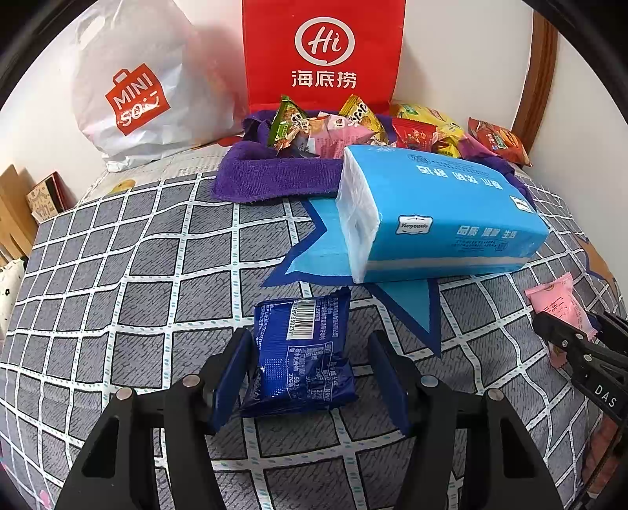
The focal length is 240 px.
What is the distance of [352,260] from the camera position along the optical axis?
5.91 inches

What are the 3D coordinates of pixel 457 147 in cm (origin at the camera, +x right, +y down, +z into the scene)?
(17.7, -15.0, 22.0)

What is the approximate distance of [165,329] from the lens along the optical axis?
122mm

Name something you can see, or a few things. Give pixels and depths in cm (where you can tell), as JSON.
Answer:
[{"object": "red paper bag", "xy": [322, 55]}, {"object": "white plastic bag", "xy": [134, 90]}, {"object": "dark blue snack packet", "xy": [304, 353], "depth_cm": 9.8}, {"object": "blue tissue pack", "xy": [440, 220], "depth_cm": 10.7}, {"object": "pink packet", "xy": [557, 310]}, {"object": "wooden post", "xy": [538, 75]}]

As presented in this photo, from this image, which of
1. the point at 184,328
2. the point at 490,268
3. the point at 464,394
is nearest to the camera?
the point at 464,394

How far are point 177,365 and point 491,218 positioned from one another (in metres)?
0.196

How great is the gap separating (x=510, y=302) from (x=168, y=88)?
435mm

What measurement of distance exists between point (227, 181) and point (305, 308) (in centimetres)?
13.2

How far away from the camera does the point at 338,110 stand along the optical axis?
308 mm

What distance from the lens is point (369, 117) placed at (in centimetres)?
26.5

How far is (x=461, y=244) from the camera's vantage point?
120 mm

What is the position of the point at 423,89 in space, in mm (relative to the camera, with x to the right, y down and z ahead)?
(241, -387, 357)

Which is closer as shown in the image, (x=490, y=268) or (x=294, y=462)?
(x=294, y=462)

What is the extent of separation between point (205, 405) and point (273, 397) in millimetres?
34

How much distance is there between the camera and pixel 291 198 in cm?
19.9

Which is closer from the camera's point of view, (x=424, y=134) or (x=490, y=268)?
(x=490, y=268)

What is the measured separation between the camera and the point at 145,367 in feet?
0.343

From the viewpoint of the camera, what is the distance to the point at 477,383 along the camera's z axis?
10.2cm
